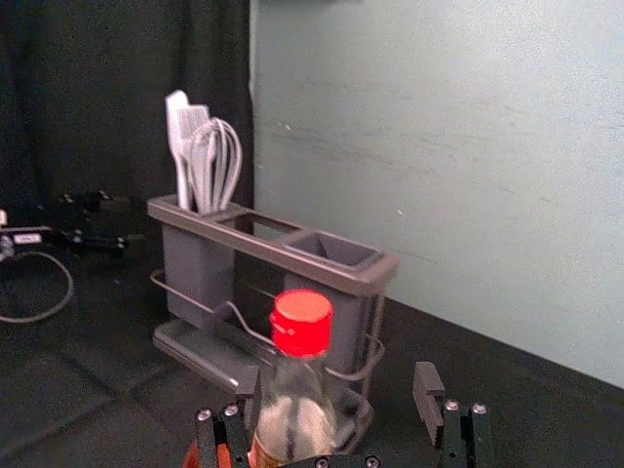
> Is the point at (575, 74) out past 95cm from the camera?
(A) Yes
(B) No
B
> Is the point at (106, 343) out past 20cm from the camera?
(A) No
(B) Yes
B
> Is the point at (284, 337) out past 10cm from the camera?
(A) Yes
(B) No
A
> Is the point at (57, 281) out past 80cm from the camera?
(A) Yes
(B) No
B
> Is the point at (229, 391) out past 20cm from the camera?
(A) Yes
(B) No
A
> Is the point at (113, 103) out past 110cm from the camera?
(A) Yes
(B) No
B
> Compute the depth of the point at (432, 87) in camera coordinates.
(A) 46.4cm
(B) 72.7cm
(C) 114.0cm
B
